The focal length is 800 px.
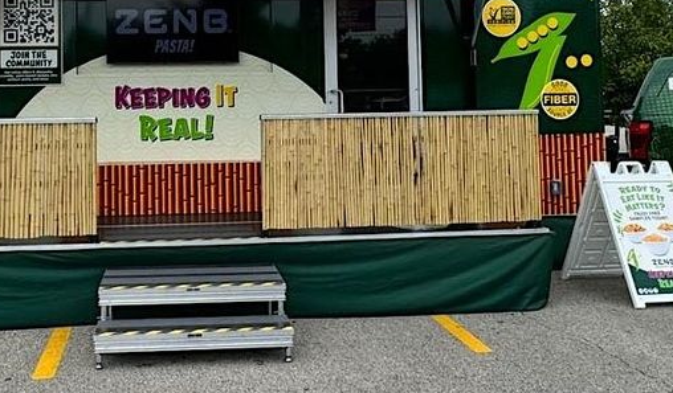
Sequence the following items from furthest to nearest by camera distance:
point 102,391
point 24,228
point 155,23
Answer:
point 155,23 > point 24,228 > point 102,391

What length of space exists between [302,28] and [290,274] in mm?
3194

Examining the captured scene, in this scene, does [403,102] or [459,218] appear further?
[403,102]

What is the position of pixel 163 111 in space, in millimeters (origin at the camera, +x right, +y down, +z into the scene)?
(-1754, -859, 7934)

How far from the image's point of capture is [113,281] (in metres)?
5.39

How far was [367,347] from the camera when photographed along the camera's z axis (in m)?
5.40

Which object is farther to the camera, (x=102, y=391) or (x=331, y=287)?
(x=331, y=287)

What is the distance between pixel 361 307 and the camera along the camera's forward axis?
6.10 meters

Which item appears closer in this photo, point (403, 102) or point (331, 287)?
point (331, 287)

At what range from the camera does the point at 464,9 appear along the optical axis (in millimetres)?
8268

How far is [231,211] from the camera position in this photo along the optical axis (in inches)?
313

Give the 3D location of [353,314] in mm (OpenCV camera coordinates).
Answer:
(102, 846, 6101)

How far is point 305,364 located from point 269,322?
1.32 feet

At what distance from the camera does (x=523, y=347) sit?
5.45 meters

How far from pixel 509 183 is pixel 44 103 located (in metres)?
4.59

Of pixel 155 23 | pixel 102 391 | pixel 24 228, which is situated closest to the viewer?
pixel 102 391

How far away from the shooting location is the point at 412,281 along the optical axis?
617 centimetres

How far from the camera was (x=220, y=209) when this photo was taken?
8.02 m

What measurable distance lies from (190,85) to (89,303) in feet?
9.73

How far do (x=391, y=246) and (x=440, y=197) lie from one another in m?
0.54

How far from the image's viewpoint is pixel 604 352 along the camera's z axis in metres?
5.37

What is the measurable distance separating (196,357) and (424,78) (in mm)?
4294

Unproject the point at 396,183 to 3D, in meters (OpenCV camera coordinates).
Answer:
(0.44, -0.12, 6.17)
